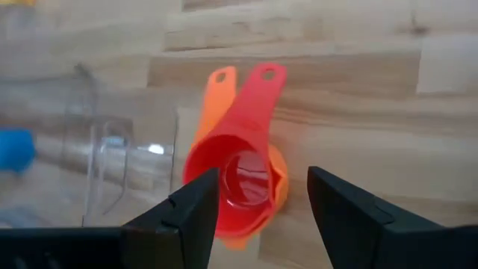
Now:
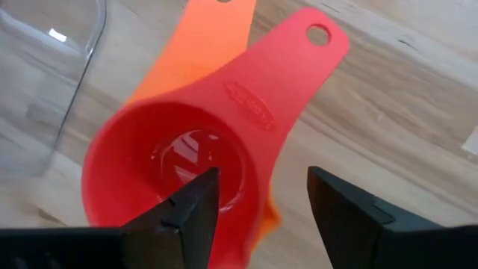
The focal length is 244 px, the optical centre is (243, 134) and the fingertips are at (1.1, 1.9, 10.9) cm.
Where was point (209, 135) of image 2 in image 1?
[245, 152]
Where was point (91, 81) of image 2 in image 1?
[178, 156]
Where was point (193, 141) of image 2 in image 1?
[241, 162]
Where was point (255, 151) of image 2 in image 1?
[257, 143]
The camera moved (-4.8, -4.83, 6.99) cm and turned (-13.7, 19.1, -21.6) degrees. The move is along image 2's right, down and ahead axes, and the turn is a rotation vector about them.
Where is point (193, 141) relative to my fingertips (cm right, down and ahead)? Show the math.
Match in image 1: (241, 162)
Lens distortion: small
Without the rotation = (241, 162) rotated by (13.7, -19.1, 21.6) degrees = (158, 85)
Shift in y = 85 - 141 = -56 px
Pixels from centre = 85 - 134 = -49 px
Depth = (focal length × move down - pixels from centre × move ahead) / shift = (244 × (-4.83) - (-49) × 6.99) / (-56) = (-1178.52 - (-342.51)) / (-56) = -836.01 / (-56) = 14.9 cm
Right of the camera = (x - centre x) × depth / focal length = (193 - 243) × 14.9 / 244 = -3.1 cm
Down from the camera = (y - centre y) × depth / focal length = (141 - 134) × 14.9 / 244 = 0.4 cm
From the fingertips = (right, down, depth) - fingertips = (-3.1, 0.4, 14.9) - (1.1, 1.9, 10.9) = (-4.2, -1.5, 4.0) cm
Between the fingers? no
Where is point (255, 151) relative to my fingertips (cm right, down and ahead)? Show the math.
Match in image 1: (257, 143)
Lens distortion: small
Without the rotation = (257, 143) rotated by (13.7, -19.1, 21.6) degrees = (182, 73)
Shift in y = 73 - 151 = -78 px
Pixels from centre = 73 - 134 = -61 px
Depth = (focal length × move down - pixels from centre × move ahead) / shift = (244 × (-4.83) - (-61) × 6.99) / (-78) = (-1178.52 - (-426.39)) / (-78) = -752.13 / (-78) = 9.6 cm
Right of the camera = (x - centre x) × depth / focal length = (255 - 243) × 9.6 / 244 = 0.5 cm
Down from the camera = (y - centre y) × depth / focal length = (151 - 134) × 9.6 / 244 = 0.7 cm
From the fingertips = (right, down, depth) - fingertips = (0.5, 0.7, 9.6) - (1.1, 1.9, 10.9) = (-0.6, -1.2, -1.3) cm
Between the fingers? maybe
